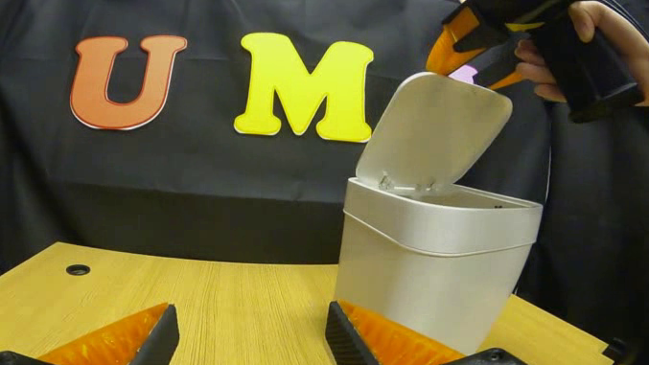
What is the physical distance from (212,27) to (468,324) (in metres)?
0.834

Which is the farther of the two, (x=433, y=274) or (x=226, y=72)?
(x=226, y=72)

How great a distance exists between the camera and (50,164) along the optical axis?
0.499m

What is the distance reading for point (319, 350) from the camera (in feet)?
1.261

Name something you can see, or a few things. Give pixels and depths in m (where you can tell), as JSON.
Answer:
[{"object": "bin lid", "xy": [439, 129]}, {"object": "open bin", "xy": [433, 273], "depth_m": 0.244}, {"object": "table", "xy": [243, 291], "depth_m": 0.524}]

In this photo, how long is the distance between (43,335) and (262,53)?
0.790m

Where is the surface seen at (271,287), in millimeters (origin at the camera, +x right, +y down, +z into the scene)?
(-95, 235, 561)

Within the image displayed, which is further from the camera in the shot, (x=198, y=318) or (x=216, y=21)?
(x=216, y=21)

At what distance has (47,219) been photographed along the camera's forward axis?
1.648 ft

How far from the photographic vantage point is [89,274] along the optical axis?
431 mm

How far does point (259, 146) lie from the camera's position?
0.686 metres

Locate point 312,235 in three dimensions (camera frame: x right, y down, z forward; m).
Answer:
(-0.025, 0.144, 0.731)

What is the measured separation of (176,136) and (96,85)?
0.257m

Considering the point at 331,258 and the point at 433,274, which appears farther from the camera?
the point at 331,258

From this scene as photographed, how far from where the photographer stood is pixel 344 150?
0.765m

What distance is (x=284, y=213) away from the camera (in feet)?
2.302

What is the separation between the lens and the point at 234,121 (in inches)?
26.28

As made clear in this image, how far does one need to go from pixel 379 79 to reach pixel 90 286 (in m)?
0.871
